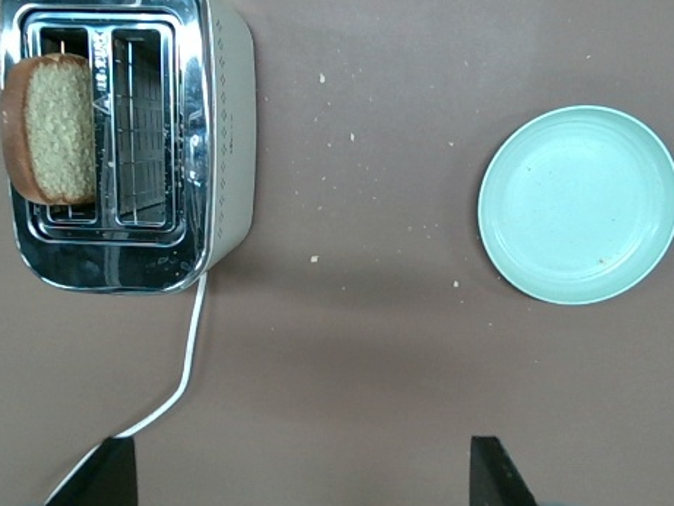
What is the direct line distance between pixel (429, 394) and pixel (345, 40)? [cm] 38 cm
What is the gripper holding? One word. Nothing
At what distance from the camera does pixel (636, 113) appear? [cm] 55 cm
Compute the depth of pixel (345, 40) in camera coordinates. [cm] 55 cm
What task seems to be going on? The robot seems to be moving bread between the toaster and the plate.
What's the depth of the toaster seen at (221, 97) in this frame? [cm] 42 cm
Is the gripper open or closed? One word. Open
